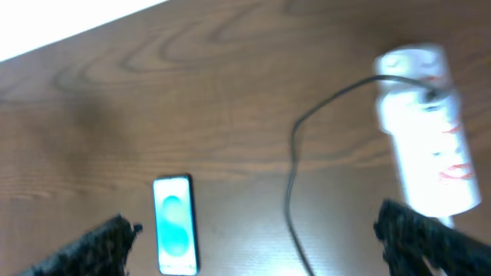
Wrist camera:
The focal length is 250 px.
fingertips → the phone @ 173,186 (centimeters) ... 35.8
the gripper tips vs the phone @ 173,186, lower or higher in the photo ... lower
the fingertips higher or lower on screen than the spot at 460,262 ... higher
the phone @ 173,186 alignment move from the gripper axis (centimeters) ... 12.3 left; 18.5 down
